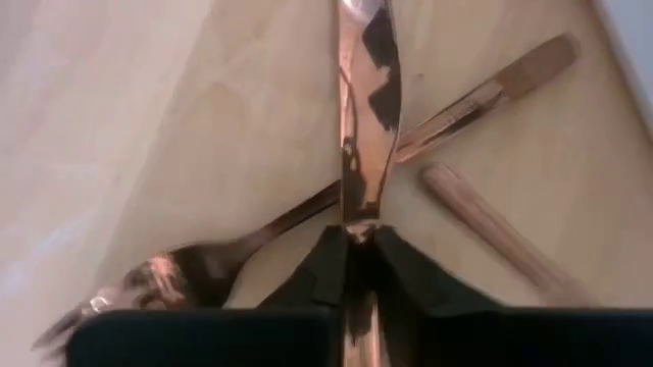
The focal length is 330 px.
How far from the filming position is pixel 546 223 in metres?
0.094

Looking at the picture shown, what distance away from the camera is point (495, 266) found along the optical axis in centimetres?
9.2

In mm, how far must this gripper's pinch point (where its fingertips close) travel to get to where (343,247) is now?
26

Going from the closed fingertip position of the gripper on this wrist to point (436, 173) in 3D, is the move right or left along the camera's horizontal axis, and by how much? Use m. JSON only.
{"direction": "right", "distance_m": 0.019}

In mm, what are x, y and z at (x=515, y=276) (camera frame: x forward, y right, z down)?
(93, 53, 26)

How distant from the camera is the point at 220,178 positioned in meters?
0.082

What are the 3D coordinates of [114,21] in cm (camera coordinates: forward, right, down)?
(8.2, -5.4, -4.1)

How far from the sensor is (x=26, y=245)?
80 millimetres

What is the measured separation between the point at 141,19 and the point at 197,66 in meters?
0.019

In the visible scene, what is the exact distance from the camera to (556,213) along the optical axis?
94 millimetres

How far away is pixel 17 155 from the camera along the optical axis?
0.261 feet

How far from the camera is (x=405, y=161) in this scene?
0.291ft

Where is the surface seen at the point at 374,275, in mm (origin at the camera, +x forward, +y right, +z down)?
(89, 12, 24)

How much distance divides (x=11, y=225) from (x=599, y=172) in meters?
0.159

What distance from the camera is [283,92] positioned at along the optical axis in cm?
8.4

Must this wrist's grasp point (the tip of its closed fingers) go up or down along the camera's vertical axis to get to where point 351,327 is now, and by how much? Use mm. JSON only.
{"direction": "down", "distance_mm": 19}

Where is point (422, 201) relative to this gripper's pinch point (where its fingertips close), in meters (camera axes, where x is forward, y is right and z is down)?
(-0.020, 0.015, -0.015)

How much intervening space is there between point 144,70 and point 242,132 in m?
0.029

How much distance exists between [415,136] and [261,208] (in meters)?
0.045

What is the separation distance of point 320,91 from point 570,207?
79 mm

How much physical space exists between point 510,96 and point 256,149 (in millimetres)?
72

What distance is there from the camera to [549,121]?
9.5 centimetres
